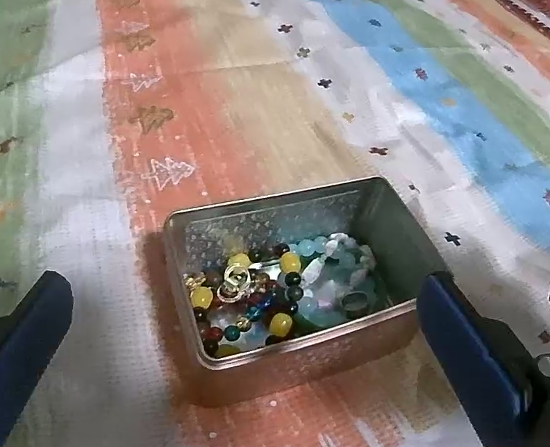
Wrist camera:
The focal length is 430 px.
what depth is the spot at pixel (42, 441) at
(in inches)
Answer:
approximately 7.2 inches
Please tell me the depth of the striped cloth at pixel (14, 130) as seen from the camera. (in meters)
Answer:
approximately 0.335 meters
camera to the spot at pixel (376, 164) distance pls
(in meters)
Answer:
approximately 0.366 meters
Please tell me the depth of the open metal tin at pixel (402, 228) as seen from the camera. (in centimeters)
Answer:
approximately 25.8 centimeters
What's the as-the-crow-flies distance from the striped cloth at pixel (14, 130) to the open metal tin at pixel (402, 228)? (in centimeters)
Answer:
approximately 33.9 centimeters
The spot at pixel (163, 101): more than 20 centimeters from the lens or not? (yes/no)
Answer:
yes
